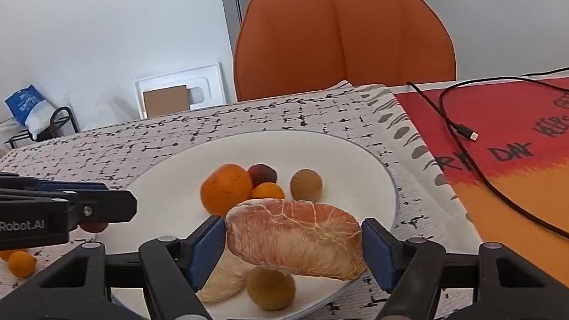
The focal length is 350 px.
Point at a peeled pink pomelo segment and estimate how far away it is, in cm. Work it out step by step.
Location: (295, 243)
Edges: (292, 274), (300, 200)
Size in the image = √((300 − 292)² + (274 − 200)²) = 74 px
True size ≈ 3.1 cm
Depth = focal length × true size ÷ size in the image = 350 × 3.1 ÷ 74 = 14.7 cm
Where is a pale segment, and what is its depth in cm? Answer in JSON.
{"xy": [225, 280], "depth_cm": 19.3}
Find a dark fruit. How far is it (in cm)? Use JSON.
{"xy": [262, 175], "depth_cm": 26.9}
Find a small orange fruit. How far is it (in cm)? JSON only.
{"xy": [21, 262], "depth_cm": 21.3}
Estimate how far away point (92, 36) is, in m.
1.568
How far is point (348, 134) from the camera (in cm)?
36.8
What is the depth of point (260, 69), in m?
0.677
